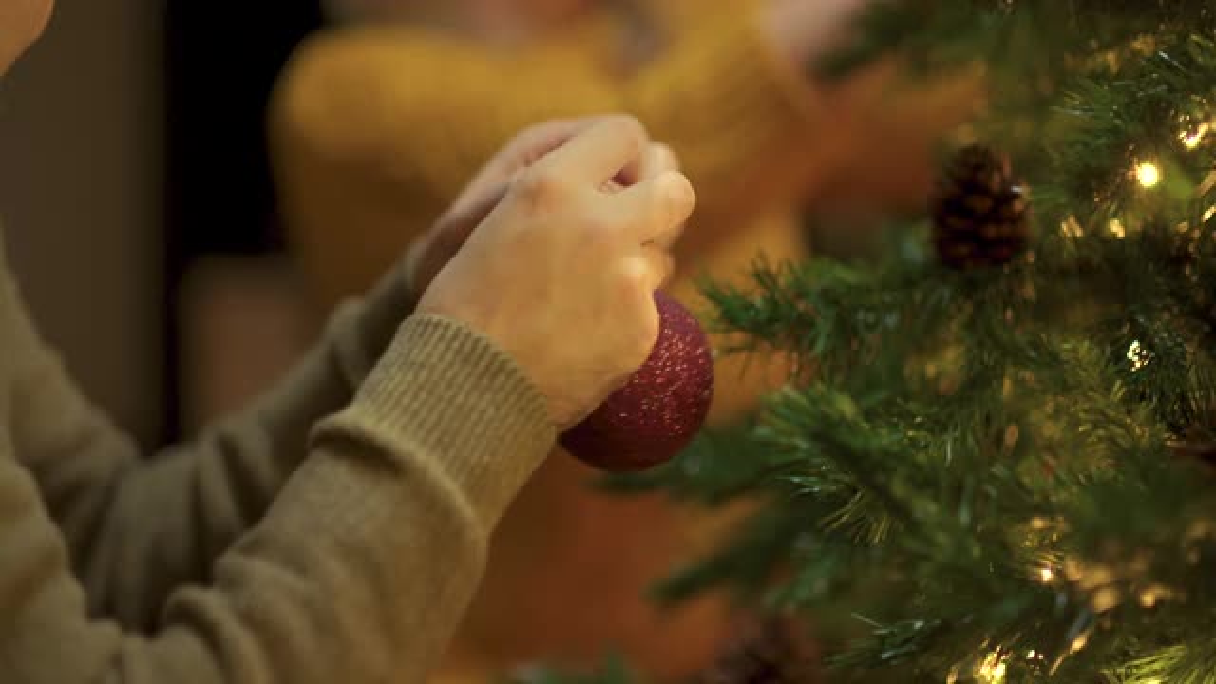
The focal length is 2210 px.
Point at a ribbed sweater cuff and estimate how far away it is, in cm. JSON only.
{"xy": [453, 413], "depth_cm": 89.6}
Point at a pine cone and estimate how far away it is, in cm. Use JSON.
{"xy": [979, 211], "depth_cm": 99.5}
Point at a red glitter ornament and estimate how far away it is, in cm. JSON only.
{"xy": [652, 401], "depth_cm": 91.3}
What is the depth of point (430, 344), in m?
0.895
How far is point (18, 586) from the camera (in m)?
0.888
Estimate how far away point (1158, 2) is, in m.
0.932
